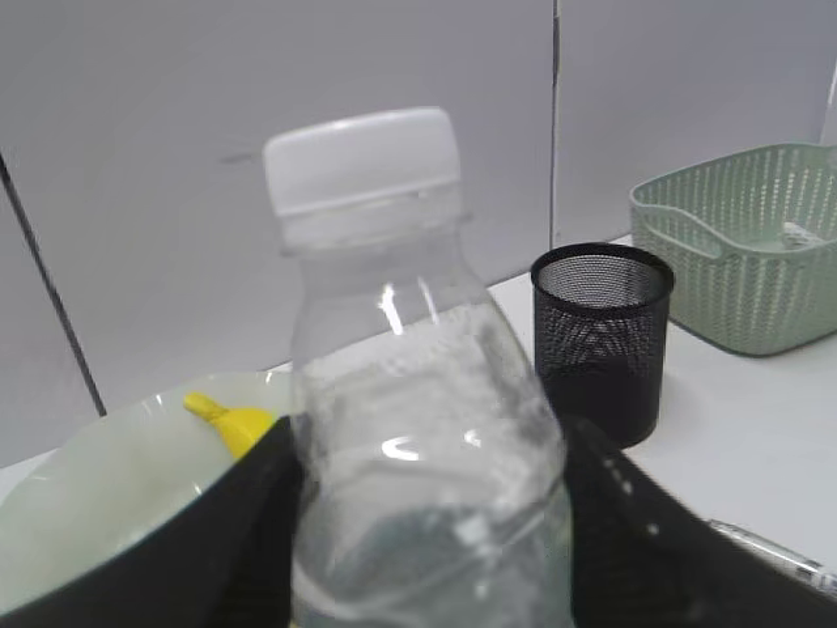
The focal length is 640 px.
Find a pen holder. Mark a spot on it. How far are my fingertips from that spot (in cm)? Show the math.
Where the fingertips would meet: pixel (433, 479), depth: about 12.0 cm
Pen holder: pixel (602, 334), depth: about 35.3 cm
Forward = object depth - fingertip depth = 35.3 - 12.0 = 23.3 cm
Right of the fingertips: about 9.8 cm
Down from the fingertips: about -1.1 cm
Total distance = sqrt(forward^2 + right^2 + down^2) = sqrt(23.3^2 + 9.8^2 + (-1.1)^2) = 25.3 cm
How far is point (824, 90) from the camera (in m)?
0.73
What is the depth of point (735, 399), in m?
0.42
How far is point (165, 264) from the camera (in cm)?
42.8
